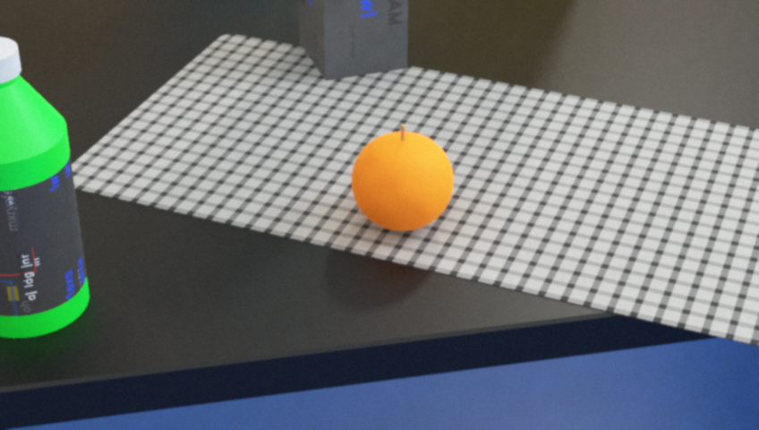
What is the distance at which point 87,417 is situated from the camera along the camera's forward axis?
2.487 feet

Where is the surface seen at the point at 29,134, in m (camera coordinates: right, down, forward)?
(-0.182, -0.042, 0.721)

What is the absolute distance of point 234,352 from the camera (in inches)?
30.06

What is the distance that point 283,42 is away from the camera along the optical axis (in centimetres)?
109.4

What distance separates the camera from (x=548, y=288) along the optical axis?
2.669 ft

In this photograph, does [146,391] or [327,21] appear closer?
[146,391]

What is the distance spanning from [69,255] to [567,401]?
1085 millimetres

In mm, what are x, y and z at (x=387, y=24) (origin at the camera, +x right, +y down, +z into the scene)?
(6, -141, 1029)

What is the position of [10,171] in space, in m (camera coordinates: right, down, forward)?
(-0.191, -0.022, 0.718)

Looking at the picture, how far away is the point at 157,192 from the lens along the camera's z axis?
903 millimetres

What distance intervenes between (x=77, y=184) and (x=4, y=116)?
19.8 cm

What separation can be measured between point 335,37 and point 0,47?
0.347 metres

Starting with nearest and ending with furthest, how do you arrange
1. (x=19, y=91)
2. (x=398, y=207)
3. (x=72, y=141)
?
(x=19, y=91) → (x=398, y=207) → (x=72, y=141)

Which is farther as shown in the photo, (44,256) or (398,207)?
(398,207)

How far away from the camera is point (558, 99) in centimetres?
101.3

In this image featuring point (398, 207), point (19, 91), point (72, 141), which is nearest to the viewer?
point (19, 91)

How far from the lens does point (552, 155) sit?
0.945 meters

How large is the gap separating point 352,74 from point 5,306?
36.9 cm

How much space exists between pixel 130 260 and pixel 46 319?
0.081m

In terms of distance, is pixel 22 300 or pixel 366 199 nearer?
pixel 22 300

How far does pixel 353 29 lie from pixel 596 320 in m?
0.333

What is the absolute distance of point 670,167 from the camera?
93.1cm

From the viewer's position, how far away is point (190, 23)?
3.684 feet
